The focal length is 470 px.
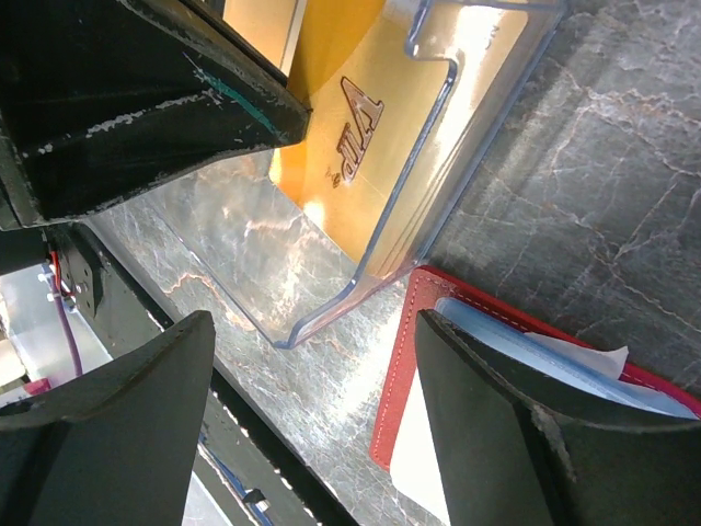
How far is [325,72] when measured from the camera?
133mm

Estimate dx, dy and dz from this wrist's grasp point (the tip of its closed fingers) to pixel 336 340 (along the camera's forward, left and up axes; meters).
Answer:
(0.060, -0.005, -0.016)

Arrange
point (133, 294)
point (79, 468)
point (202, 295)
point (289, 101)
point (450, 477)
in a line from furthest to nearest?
point (133, 294) > point (202, 295) > point (289, 101) > point (450, 477) > point (79, 468)

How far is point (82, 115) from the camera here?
4.11 inches

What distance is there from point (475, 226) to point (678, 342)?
59mm

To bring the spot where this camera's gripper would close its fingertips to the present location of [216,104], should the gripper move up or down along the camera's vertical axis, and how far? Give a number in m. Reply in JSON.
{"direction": "up", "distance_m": 0.060}

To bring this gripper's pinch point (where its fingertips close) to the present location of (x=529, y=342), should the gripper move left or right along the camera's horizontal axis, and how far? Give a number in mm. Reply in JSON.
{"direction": "right", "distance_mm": 62}

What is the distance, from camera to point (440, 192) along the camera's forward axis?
140mm

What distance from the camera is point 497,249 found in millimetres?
145

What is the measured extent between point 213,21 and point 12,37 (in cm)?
4.5

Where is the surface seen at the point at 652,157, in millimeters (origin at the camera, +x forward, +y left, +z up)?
(112, -69, 24)

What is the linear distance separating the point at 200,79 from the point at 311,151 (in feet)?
0.140

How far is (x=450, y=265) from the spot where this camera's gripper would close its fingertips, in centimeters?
4.8

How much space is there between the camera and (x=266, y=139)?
142 mm

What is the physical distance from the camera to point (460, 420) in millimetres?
104

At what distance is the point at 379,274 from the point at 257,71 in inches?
2.86

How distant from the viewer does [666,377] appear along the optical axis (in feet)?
0.413

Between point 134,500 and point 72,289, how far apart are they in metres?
0.409

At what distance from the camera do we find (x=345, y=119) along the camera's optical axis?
0.136m

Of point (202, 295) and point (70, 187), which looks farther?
point (202, 295)

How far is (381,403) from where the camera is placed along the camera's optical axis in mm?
199

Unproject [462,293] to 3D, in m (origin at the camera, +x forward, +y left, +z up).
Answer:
(0.155, -0.036, -0.010)

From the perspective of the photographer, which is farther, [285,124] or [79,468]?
[285,124]

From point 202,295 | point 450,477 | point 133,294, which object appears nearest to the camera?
point 450,477

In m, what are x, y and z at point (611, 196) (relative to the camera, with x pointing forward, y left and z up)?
(0.120, -0.064, 0.016)

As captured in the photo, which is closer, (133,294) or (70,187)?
(70,187)

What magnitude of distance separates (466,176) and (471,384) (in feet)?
0.226
